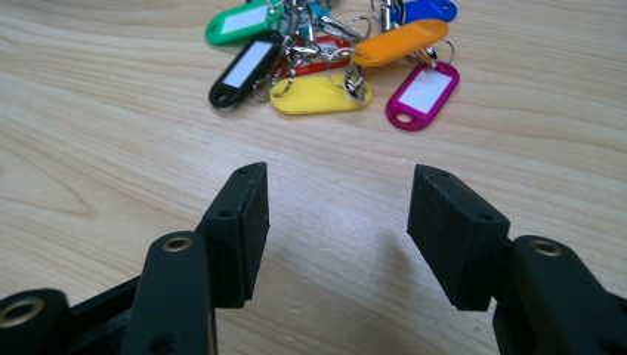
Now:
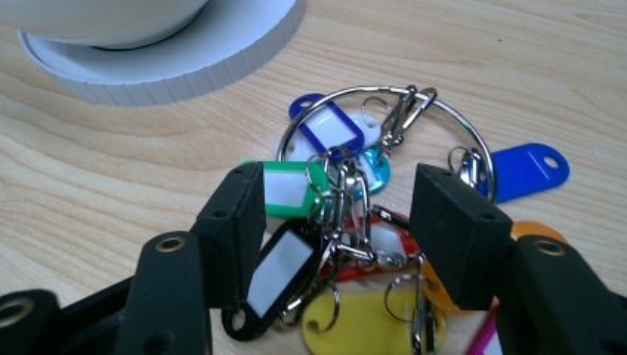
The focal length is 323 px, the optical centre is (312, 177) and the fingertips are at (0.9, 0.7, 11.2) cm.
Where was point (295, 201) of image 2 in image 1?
[259, 20]
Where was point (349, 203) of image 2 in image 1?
[299, 13]
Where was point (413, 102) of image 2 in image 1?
out of view
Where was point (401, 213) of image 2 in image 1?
[337, 19]
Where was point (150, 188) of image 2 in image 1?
[144, 39]
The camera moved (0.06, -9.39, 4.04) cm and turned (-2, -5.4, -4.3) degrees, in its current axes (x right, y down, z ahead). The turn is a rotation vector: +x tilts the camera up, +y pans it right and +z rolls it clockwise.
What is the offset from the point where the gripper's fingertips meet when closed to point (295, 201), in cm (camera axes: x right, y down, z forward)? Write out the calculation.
Same point in image 1: (259, 20)
Lens distortion: small
Corrected for the turn = (259, 20) rotated by (2, 5.4, 4.3) degrees = (302, 5)
Parallax in y = 5 − 201 = -196 px
Pixels from centre = 5 − 177 = -172 px
Depth = (focal length × move down − pixels from centre × move ahead) ÷ parallax = (323 × (-9.39) − (-172) × 4.04) ÷ (-196) = (-3032.97 − (-694.88)) ÷ (-196) = -2338.09 ÷ (-196) = 11.9 cm
Right of the camera = (x − centre x) × depth ÷ focal length = (295 − 312) × 11.9 ÷ 323 = -0.6 cm
Down from the camera = (y − centre y) × depth ÷ focal length = (201 − 177) × 11.9 ÷ 323 = 0.9 cm
Offset = (right, down, depth) − fingertips = (-0.6, 0.9, 11.9) − (0.9, 0.7, 11.2) = (-1.5, 0.2, 0.7) cm
Is that point where the fingertips would close? maybe
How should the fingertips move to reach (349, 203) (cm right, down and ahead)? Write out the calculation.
Same point in image 1: (299, 13)
Lens distortion: small
Corrected for the turn = (299, 13) rotated by (2, 5.4, 4.3) degrees = (343, -1)
Parallax in y = -1 − 203 = -204 px
Pixels from centre = -1 − 177 = -178 px
Depth = (focal length × move down − pixels from centre × move ahead) ÷ parallax = (323 × (-9.39) − (-178) × 4.04) ÷ (-204) = (-3032.97 − (-719.12)) ÷ (-204) = -2313.85 ÷ (-204) = 11.3 cm
Right of the camera = (x − centre x) × depth ÷ focal length = (349 − 312) × 11.3 ÷ 323 = 1.3 cm
Down from the camera = (y − centre y) × depth ÷ focal length = (203 − 177) × 11.3 ÷ 323 = 0.9 cm
Offset = (right, down, depth) − fingertips = (1.3, 0.9, 11.3) − (0.9, 0.7, 11.2) = (0.4, 0.2, 0.1) cm
Is that point where the fingertips would close? yes
